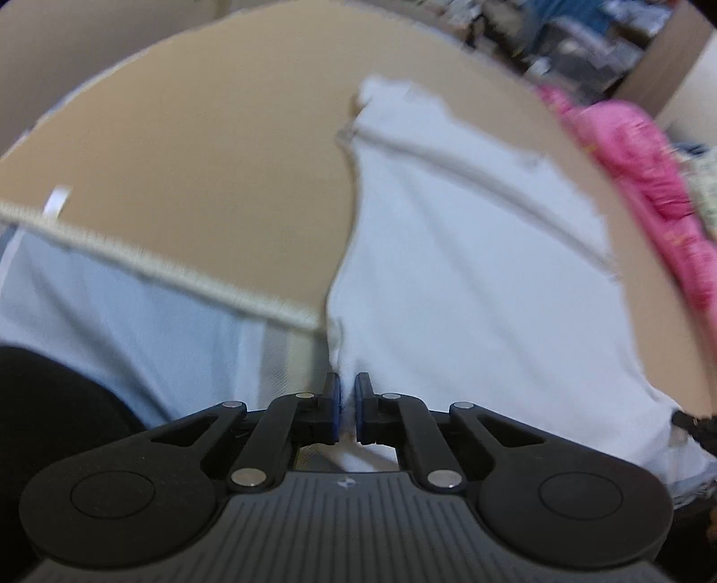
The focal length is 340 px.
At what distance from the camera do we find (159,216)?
0.244 m

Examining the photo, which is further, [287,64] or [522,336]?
[287,64]

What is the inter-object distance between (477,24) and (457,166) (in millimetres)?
1793

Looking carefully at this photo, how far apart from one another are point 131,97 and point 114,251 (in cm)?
27.9

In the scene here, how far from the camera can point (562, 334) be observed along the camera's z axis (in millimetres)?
324

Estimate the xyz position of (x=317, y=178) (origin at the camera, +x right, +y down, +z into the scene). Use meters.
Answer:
(-0.035, -0.122, 0.321)

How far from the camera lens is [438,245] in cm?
31.9

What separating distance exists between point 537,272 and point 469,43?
184.5 centimetres

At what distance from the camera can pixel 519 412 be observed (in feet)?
0.839

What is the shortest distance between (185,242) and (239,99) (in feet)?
0.828

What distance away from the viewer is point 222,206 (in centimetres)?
26.9

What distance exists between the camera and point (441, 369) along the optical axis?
0.241 metres

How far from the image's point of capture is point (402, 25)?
1018 millimetres

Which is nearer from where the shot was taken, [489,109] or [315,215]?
[315,215]

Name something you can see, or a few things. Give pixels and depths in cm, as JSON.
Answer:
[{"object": "tan quilted mat", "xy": [201, 147], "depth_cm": 30.0}, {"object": "white shirt", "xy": [470, 269], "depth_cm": 31.6}]

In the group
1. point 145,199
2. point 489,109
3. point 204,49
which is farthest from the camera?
point 489,109

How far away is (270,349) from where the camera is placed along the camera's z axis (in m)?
0.221

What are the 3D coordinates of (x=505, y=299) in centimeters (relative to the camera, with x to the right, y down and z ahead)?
(15.5, 0.0, 31.3)
